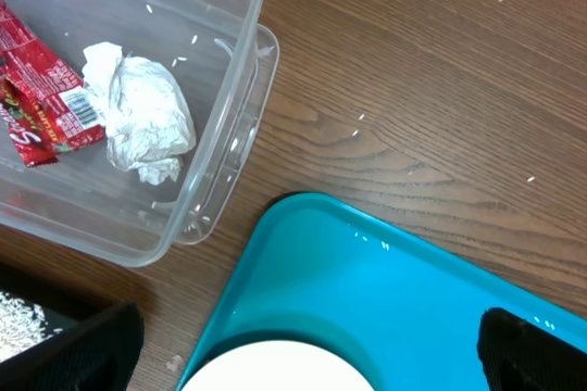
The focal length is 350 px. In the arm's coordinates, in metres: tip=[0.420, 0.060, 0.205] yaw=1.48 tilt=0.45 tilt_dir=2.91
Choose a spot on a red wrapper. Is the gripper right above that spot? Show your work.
Red wrapper: at (36, 86)
Spot straight below the gripper: (295, 232)
Gap right in the image ≈ -0.179 m
Gap up in the image ≈ 0.107 m
Image right, in the arm's axes = (cos(yaw), sin(yaw)) = (cos(1.48), sin(1.48)) = (0.091, 0.996)
Image up, in the arm's axes = (-sin(yaw), cos(yaw)) = (-0.996, 0.091)
Move = gap right × image right + gap up × image up = -0.179 × (0.091, 0.996) + 0.107 × (-0.996, 0.091) = (-0.123, -0.169) m
New position = tip + move = (0.420, 0.060) + (-0.123, -0.169) = (0.297, -0.109) m
Length of the move = √((-0.123)² + (-0.169)²) = 0.209 m
Lined up (within 0.02 m)? 0.209 ≥ 0.02, so no
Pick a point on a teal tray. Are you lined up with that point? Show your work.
Teal tray: at (344, 286)
Spot straight below the gripper: (295, 232)
Gap right in the image ≈ 0.042 m
Gap up in the image ≈ -0.046 m
Image right, in the arm's axes = (cos(yaw), sin(yaw)) = (cos(1.48), sin(1.48)) = (0.091, 0.996)
Image up, in the arm's axes = (-sin(yaw), cos(yaw)) = (-0.996, 0.091)
Move = gap right × image right + gap up × image up = 0.042 × (0.091, 0.996) + (-0.046) × (-0.996, 0.091) = (0.050, 0.038) m
New position = tip + move = (0.420, 0.060) + (0.050, 0.038) = (0.470, 0.098) m
Length of the move = √(0.050² + 0.038²) = 0.063 m
Lined up (within 0.02 m)? 0.063 ≥ 0.02, so no
